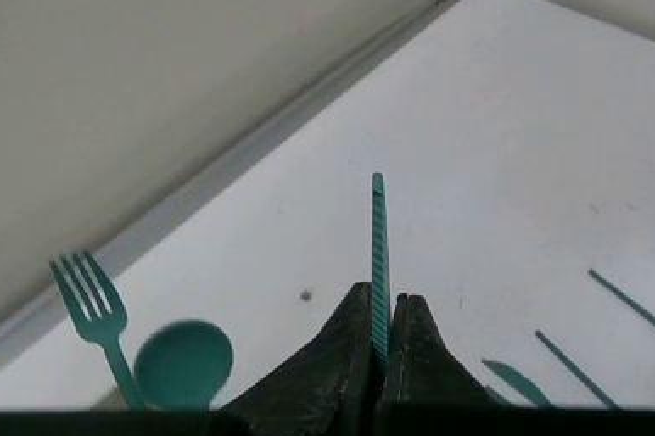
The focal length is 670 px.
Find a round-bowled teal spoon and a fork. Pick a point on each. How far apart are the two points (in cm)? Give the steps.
Round-bowled teal spoon: pixel (184, 367), depth: about 28.4 cm
Fork: pixel (94, 302), depth: about 30.7 cm
Gap in the image plane: about 5.6 cm
Depth gap = 30.7 - 28.4 = 2.3 cm
Total distance = sqrt(gap in the image plane^2 + depth gap^2) = sqrt(5.6^2 + 2.3^2) = 6.1 cm
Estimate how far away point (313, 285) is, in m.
0.571
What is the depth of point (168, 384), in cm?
28.3
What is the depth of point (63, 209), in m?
0.559
